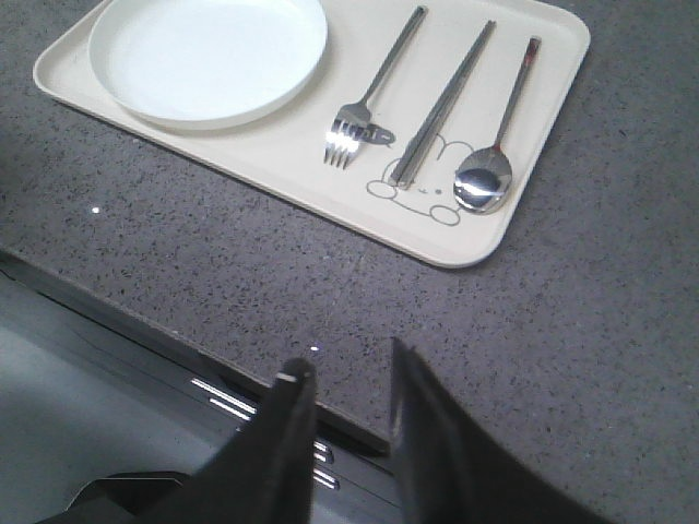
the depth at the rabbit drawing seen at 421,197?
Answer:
0.365 m
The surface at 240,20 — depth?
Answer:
0.449 m
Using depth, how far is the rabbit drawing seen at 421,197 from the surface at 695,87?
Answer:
0.238 m
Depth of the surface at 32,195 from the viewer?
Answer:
0.370 m
